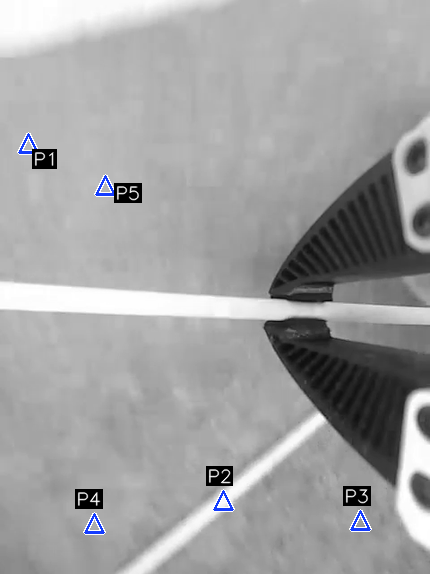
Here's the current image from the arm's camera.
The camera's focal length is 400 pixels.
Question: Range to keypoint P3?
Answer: The camera sees keypoint P3 at a depth of 8.3 inches.

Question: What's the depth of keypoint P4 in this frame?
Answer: Keypoint P4 is at a depth of 8.1 inches.

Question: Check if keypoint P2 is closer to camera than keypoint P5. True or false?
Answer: true

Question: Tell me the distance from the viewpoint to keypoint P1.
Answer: Relative to the camera, keypoint P1 sits at a depth of 12.2 inches.

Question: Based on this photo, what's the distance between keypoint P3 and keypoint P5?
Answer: The direct distance between keypoint P3 and keypoint P5 works out to 10.4 inches.

